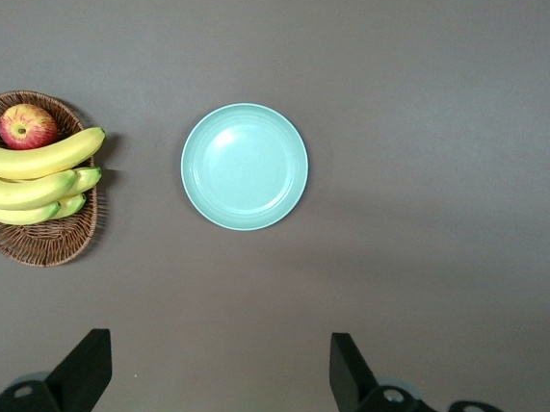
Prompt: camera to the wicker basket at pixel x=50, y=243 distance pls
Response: 0.626 metres.

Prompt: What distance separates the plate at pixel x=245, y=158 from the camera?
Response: Depth: 0.597 metres.

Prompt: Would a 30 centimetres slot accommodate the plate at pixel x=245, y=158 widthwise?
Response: Yes.

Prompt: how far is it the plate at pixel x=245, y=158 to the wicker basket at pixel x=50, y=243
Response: Somewhere around 0.357 metres.

